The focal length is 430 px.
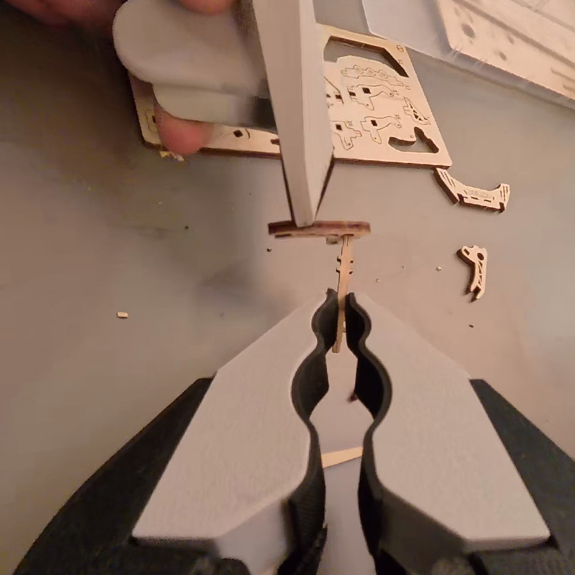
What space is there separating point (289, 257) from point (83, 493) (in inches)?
5.20

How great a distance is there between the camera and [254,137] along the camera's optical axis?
8.19 inches

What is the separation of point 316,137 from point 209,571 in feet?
0.393

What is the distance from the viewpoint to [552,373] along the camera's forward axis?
0.215 m

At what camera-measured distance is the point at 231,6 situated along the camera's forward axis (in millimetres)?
136

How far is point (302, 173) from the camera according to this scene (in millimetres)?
140

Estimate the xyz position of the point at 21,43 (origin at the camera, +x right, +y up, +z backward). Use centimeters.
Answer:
(-9.8, 9.0, -19.2)

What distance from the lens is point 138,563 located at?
0.059 metres

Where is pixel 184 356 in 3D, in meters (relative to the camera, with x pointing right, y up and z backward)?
(-0.035, -0.026, -0.157)

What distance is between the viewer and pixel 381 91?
25.8 cm

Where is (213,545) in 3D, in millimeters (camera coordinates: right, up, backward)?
(-10, -38, -61)

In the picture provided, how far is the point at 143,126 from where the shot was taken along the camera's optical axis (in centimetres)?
19.0

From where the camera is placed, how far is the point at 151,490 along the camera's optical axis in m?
0.070

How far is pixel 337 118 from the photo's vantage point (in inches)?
9.22
